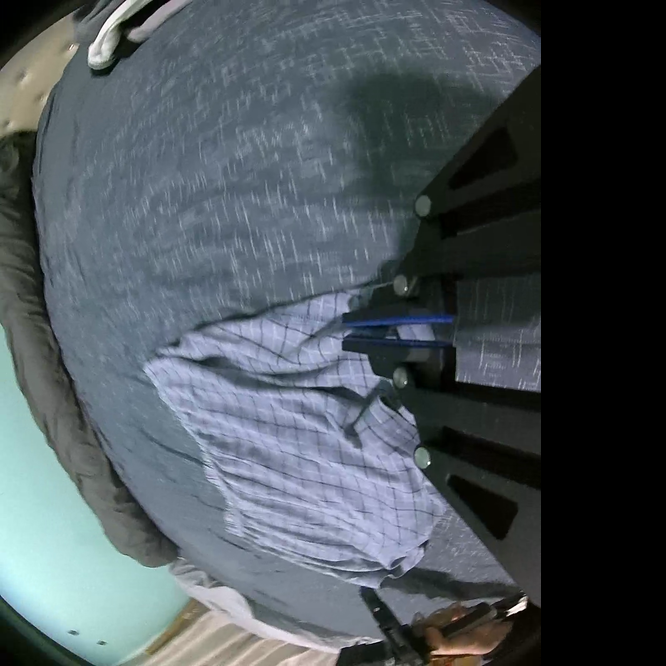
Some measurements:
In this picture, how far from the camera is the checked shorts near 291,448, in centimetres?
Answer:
17.9
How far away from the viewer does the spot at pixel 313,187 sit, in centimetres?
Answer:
11.8
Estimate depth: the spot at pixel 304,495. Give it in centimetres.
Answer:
19.1
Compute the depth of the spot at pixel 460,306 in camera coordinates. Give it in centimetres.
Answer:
10.1
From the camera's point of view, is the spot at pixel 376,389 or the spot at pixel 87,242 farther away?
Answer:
spot at pixel 87,242
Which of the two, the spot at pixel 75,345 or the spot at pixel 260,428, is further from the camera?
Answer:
spot at pixel 75,345
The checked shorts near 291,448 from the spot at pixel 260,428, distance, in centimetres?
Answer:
2.9
